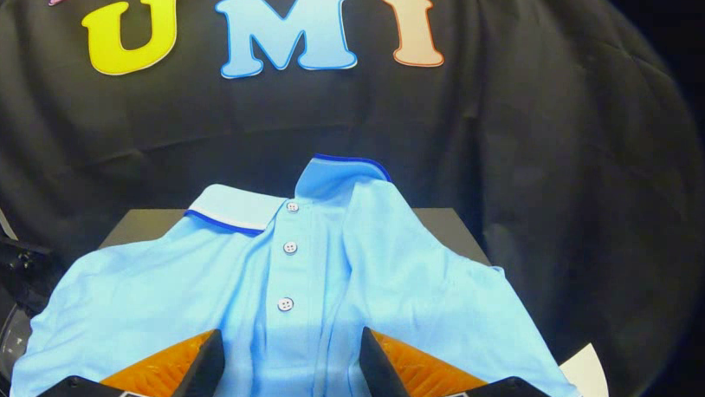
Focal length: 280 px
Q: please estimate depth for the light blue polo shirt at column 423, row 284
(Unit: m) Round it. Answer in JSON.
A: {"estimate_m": 0.19}
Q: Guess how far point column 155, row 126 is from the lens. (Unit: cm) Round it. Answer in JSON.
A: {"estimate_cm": 62}
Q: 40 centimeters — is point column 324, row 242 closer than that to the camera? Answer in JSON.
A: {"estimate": true}
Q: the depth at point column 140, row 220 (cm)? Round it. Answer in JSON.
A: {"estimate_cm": 29}
